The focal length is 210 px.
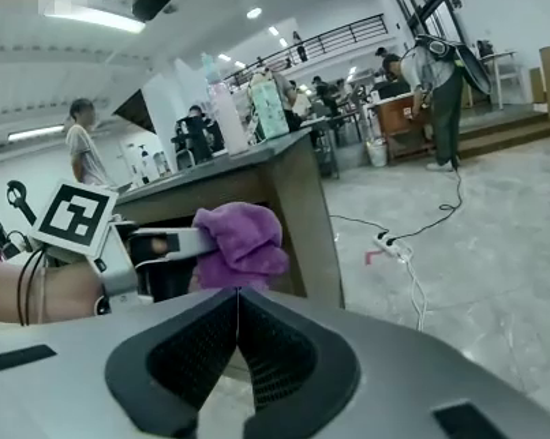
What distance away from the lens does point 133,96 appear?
310.4cm

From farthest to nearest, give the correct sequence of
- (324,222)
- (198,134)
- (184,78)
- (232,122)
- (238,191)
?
1. (184,78)
2. (198,134)
3. (324,222)
4. (232,122)
5. (238,191)

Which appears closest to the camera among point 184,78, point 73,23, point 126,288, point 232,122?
point 126,288

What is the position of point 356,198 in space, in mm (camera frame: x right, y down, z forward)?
(739, -177, 1844)

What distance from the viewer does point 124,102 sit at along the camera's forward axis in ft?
10.606

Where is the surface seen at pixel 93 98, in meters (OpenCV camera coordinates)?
(-3.655, -2.399, 2.781)

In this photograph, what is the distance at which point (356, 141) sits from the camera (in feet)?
9.483

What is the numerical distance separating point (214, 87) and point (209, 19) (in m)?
3.286

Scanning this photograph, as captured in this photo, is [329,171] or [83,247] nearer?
[83,247]

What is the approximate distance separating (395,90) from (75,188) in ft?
10.026

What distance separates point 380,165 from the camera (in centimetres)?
243.3

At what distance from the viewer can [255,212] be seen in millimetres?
215

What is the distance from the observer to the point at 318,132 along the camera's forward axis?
102.78 inches

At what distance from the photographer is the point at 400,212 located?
1403 mm

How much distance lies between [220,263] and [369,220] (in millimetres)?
1427

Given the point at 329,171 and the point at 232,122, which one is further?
the point at 329,171

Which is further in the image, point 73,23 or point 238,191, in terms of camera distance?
point 73,23

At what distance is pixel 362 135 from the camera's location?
2.844 meters

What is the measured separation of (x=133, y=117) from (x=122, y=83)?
0.847 meters

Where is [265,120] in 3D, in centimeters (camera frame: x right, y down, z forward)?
(-2.2, -28.8, 56.4)

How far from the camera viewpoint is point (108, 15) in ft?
3.302

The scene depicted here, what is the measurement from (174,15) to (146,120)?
2.481 meters

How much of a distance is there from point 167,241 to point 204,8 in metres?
3.439
